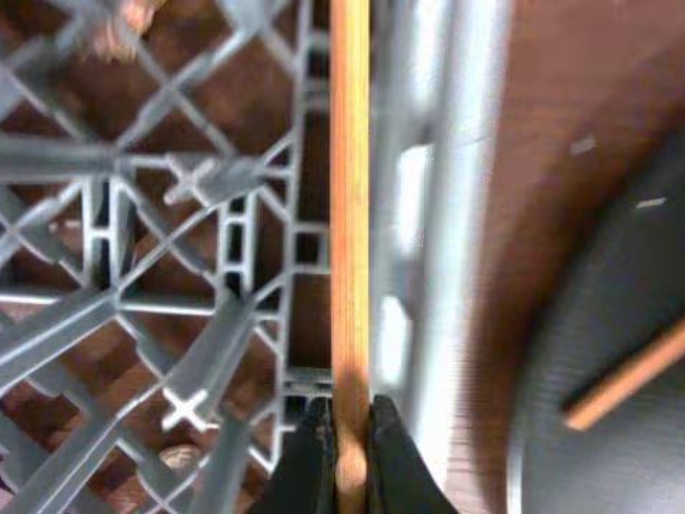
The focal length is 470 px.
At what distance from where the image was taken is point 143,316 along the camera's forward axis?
189mm

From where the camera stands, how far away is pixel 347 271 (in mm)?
87

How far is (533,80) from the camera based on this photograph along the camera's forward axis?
0.18 meters

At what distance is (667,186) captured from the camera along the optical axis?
0.630 ft

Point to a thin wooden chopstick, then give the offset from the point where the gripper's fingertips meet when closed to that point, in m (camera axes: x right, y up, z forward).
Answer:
(348, 214), offset (-0.001, 0.042, -0.008)

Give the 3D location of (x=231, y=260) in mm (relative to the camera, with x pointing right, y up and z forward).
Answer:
(-43, -1, 184)

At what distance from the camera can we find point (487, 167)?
0.623 ft

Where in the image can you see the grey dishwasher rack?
(427, 214)

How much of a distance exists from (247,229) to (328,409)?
0.342 feet

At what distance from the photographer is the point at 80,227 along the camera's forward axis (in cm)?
18.2

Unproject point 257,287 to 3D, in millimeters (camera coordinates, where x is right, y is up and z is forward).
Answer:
(-34, -12, 188)

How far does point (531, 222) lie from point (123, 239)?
0.545 feet

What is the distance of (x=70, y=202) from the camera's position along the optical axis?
180mm

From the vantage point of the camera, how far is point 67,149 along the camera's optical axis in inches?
5.55

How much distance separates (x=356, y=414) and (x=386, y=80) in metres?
0.12

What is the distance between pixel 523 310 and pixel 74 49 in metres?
0.20

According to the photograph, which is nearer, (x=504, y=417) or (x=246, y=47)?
(x=246, y=47)

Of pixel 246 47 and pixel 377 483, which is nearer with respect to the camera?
pixel 377 483

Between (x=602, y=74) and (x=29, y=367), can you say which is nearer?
(x=29, y=367)
